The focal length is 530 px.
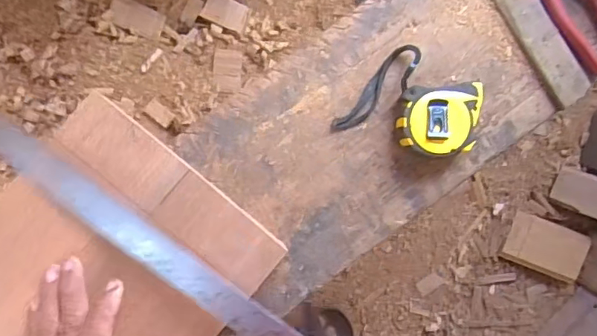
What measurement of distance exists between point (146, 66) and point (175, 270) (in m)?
0.563

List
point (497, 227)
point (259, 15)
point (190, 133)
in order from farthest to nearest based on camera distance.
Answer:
point (497, 227), point (259, 15), point (190, 133)

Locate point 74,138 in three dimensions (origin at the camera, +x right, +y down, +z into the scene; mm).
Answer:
(-174, -21, 432)

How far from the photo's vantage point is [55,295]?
409 millimetres

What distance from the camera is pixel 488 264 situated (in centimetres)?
107.0

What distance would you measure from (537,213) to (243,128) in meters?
0.779

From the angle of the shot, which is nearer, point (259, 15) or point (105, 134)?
point (105, 134)

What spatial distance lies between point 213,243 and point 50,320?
13.2 cm

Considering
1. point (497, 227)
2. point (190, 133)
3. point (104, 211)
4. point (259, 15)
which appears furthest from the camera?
point (497, 227)

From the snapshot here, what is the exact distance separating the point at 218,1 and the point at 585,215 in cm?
81.9

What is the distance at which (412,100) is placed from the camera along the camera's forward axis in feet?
1.501

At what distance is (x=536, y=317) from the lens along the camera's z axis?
1.082 metres

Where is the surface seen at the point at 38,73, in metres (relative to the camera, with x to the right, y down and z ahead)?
(-0.394, -0.141, 0.854)

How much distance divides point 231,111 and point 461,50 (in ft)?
0.706

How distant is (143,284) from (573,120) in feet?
2.984

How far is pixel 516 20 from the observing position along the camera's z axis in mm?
483

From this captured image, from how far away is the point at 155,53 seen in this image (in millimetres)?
908

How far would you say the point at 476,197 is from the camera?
41.66 inches

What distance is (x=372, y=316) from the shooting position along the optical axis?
1082 mm

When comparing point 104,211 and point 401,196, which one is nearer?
point 104,211

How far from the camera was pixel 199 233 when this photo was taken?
17.25 inches

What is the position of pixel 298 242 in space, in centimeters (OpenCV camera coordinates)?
(0.1, 6.8, 47.7)
